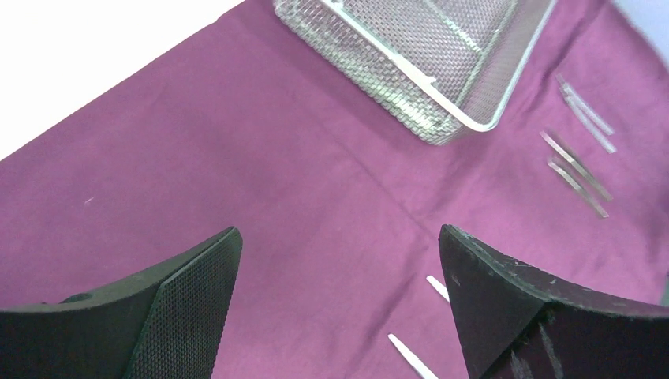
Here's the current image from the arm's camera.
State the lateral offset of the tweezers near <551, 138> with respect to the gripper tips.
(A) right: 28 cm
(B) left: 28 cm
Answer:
(A)
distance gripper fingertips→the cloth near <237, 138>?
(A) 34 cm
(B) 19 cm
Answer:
(B)
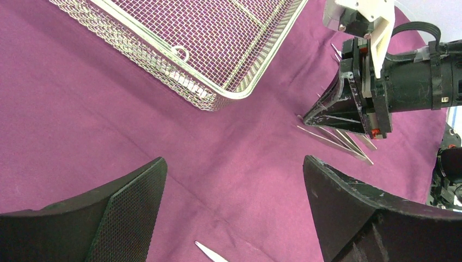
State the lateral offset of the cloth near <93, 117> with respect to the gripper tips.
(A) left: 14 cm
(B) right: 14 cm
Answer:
(A)
